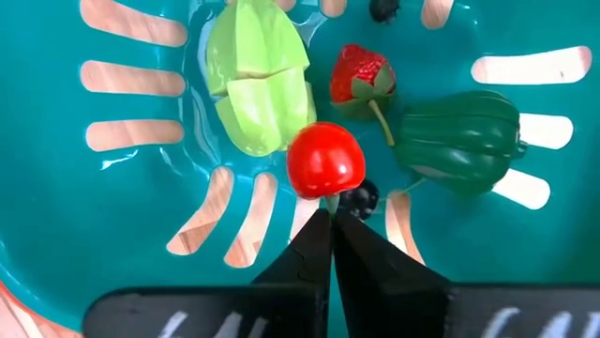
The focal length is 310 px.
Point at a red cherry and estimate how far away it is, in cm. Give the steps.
Position in the image: (326, 161)
Edge pixels: (297, 193), (351, 135)
Size in the image = √((351 − 297)² + (193 − 135)²) = 79 px
Real size ≈ 2.7 cm
Distance from the camera = focal length × real size ÷ size in the image = 310 × 2.7 ÷ 79 = 10.6 cm
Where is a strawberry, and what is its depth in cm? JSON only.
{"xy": [361, 76], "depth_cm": 13.4}
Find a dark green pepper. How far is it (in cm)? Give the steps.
Position in the image: (458, 141)
Edge pixels: (447, 96), (472, 193)
Size in the image = √((472 − 447)² + (193 − 96)²) = 100 px
Real size ≈ 4.6 cm
Distance from the camera = focal length × real size ÷ size in the image = 310 × 4.6 ÷ 100 = 14.3 cm
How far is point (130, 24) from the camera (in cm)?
14.4
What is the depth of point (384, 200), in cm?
17.5
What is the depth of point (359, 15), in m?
0.154
